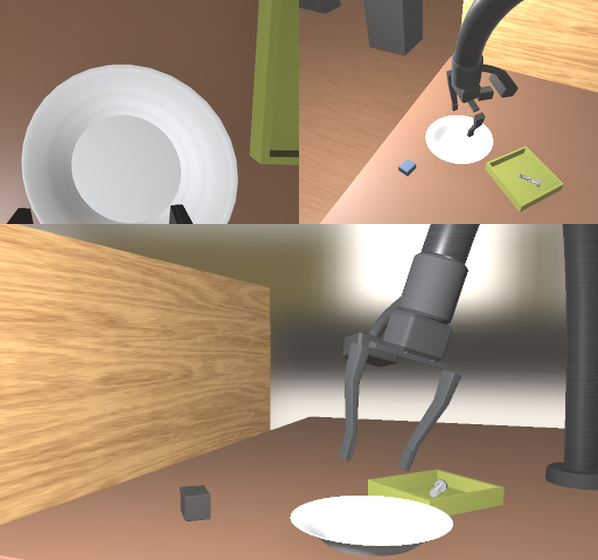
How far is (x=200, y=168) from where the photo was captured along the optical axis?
0.163 m

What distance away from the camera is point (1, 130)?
0.190 m

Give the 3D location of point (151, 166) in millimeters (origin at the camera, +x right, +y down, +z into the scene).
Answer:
(1, 43, 174)

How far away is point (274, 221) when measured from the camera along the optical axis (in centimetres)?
17.1

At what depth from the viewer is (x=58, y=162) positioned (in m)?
0.177

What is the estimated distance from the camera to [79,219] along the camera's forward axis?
177 millimetres

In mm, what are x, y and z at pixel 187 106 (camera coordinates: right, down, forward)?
(24, -3, 155)

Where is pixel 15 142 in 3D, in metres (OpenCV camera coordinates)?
(-0.121, 0.027, 0.190)

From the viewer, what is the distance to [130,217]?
0.178 meters

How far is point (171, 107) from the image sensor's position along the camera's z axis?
16.0 centimetres

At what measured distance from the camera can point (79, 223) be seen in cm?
17.6

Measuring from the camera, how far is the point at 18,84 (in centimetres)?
18.6

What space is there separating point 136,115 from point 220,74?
0.065m
